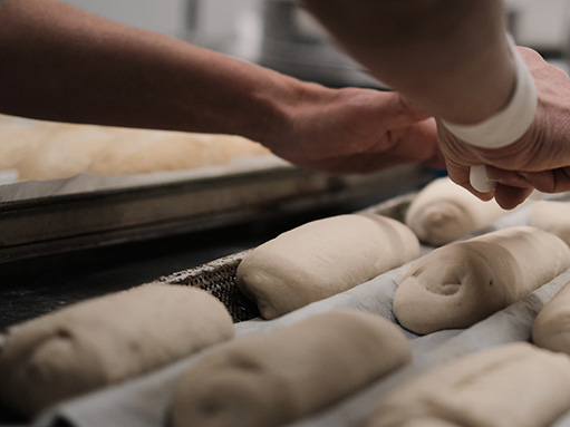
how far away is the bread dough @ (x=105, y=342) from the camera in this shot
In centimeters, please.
58.3 centimeters

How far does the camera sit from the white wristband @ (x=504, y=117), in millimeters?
650 millimeters

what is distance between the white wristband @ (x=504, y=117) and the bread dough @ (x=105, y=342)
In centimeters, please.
27.9 centimeters

